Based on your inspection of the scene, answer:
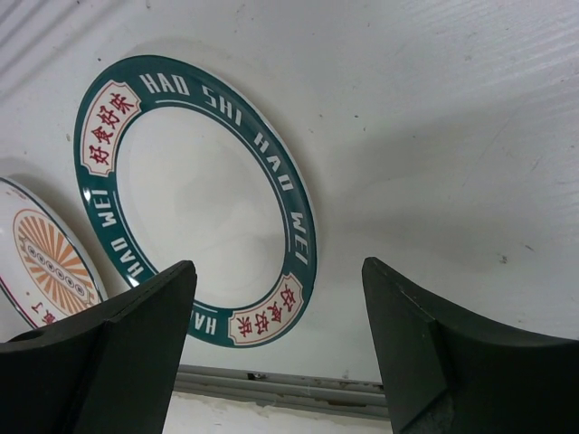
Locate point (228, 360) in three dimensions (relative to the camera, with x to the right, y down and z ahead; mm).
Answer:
(-48, 108, 274)

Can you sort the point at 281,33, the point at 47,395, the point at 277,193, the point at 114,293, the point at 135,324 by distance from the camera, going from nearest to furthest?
the point at 47,395 < the point at 135,324 < the point at 281,33 < the point at 277,193 < the point at 114,293

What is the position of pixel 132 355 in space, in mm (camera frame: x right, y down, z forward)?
(-40, 35, 90)

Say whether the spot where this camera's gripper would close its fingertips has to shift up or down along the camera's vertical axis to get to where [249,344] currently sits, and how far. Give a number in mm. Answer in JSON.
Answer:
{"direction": "down", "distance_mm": 60}

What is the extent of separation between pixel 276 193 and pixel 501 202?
4.00 inches

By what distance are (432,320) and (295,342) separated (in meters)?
0.160

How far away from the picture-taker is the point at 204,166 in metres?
0.205

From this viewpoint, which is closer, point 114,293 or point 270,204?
point 270,204

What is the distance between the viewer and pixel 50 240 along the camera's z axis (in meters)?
0.326

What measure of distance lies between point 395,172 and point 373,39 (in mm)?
54

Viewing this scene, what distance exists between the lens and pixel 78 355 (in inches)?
2.67

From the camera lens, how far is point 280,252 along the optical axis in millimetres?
202

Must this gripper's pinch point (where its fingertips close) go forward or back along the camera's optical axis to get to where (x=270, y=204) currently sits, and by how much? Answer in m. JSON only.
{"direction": "forward", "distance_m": 0.044}

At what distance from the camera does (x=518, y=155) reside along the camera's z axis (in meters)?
0.131

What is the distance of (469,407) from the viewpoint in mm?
63

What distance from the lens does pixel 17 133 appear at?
0.289 m

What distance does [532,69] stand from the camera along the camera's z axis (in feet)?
0.392

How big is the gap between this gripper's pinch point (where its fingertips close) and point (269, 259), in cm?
6.0

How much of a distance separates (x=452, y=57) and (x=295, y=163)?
75mm

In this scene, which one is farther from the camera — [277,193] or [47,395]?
[277,193]

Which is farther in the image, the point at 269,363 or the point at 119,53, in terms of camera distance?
the point at 269,363

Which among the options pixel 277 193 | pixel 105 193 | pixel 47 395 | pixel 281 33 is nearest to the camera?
pixel 47 395

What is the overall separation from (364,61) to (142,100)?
124mm

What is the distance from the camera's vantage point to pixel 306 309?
21.2 centimetres

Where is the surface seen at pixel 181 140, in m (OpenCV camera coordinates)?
(-0.063, -0.045, 0.204)

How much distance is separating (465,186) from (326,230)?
6.9 centimetres

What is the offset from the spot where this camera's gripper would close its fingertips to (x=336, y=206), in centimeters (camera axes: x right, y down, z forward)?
(2.8, -2.6, 2.6)
